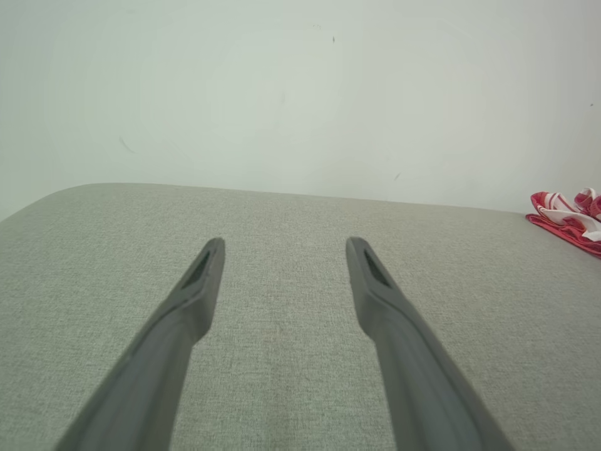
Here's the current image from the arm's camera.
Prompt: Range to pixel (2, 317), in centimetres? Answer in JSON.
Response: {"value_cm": 20.6}

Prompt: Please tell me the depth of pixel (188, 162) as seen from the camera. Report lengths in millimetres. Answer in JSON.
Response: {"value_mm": 590}

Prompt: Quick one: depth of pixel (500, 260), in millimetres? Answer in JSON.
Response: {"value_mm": 344}

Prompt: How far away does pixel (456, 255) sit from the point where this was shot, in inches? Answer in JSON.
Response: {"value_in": 13.4}

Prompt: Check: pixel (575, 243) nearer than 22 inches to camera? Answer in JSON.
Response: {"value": true}

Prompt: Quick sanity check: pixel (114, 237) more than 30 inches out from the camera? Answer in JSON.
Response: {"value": false}

